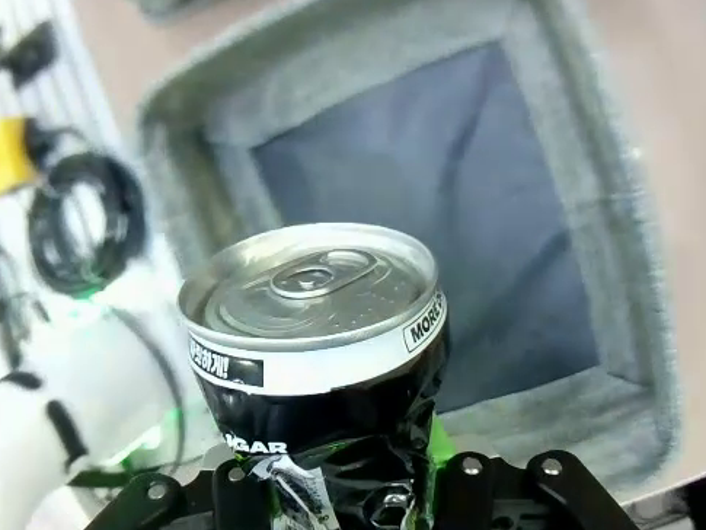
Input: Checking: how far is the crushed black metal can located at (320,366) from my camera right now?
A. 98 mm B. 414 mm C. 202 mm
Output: A
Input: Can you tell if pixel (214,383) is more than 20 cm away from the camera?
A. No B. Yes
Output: A
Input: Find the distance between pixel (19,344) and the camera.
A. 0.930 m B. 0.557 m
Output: B
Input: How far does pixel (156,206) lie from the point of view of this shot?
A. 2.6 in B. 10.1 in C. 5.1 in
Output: B
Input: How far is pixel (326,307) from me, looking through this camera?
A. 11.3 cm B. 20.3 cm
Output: A
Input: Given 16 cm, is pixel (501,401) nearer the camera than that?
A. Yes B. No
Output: B
